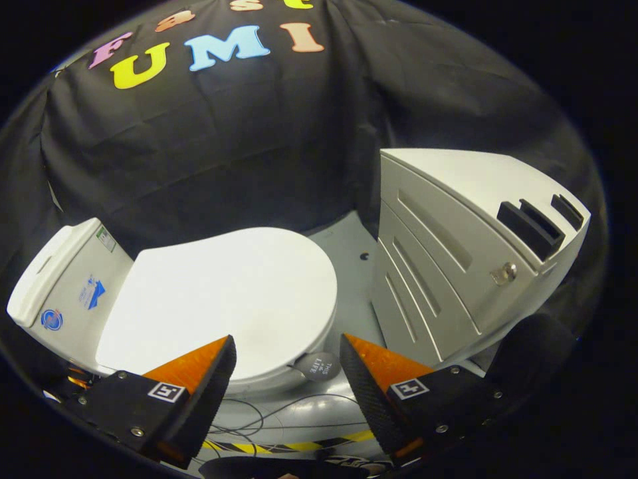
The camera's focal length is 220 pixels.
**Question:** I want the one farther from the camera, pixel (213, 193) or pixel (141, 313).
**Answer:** It would be pixel (213, 193).

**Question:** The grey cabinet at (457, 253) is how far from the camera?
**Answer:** 219mm from the camera.

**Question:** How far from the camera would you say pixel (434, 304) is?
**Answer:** Around 279mm.

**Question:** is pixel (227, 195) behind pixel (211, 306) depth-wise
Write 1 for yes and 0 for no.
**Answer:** 1

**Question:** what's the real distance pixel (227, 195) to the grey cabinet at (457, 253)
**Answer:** ~971mm

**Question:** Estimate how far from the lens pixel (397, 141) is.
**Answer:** About 867mm.

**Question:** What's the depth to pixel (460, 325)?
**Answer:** I'd say 206mm.

